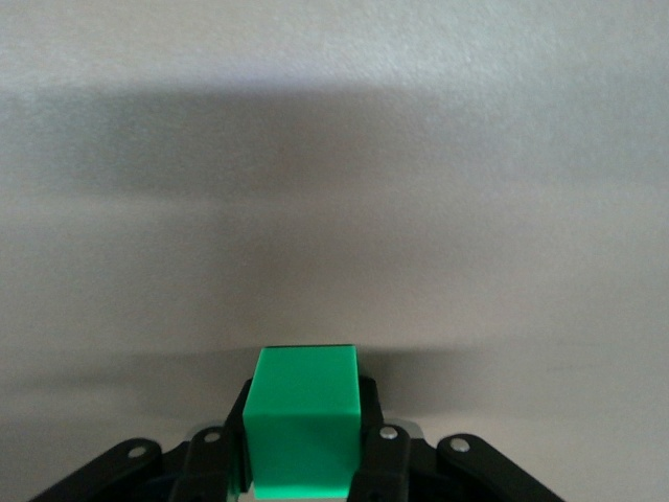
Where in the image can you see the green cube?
(304, 428)

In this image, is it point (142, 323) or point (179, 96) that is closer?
point (179, 96)

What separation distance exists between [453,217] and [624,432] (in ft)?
0.38

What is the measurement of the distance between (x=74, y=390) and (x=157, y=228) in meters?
0.08

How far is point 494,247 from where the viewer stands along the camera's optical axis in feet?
0.43

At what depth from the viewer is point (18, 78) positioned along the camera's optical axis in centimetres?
11.3

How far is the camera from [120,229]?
129mm

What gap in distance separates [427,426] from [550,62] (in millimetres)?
131

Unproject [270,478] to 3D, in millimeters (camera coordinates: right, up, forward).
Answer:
(-21, -70, 124)

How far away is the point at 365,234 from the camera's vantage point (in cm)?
12.9

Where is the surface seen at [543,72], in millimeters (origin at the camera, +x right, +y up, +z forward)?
(57, 50, 112)

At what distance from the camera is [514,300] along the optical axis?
13.7 centimetres

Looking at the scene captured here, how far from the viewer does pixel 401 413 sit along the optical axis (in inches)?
6.08

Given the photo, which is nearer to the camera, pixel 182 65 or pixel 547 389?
pixel 182 65

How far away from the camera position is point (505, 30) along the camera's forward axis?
0.355 feet

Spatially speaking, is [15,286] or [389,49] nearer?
[389,49]

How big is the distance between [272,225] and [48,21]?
8.1 cm

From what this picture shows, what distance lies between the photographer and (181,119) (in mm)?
117
